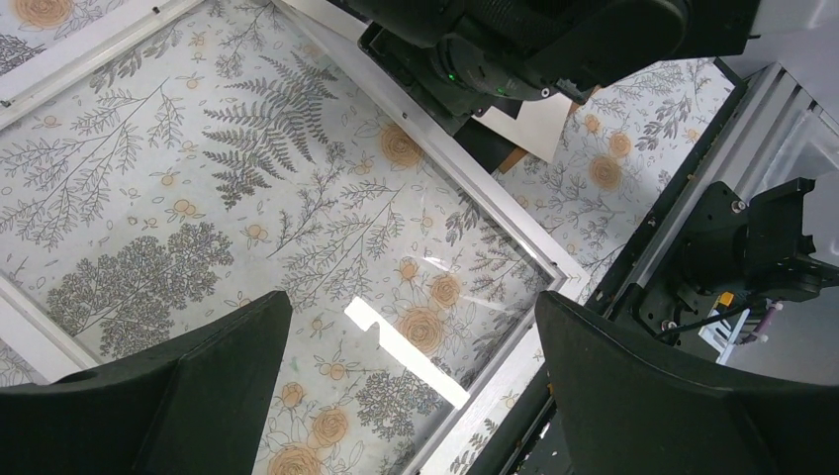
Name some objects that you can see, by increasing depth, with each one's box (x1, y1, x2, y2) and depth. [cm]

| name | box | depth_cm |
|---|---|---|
| white picture frame | [0, 0, 203, 131] | 31.1 |
| white picture frame | [275, 0, 590, 475] | 36.0 |

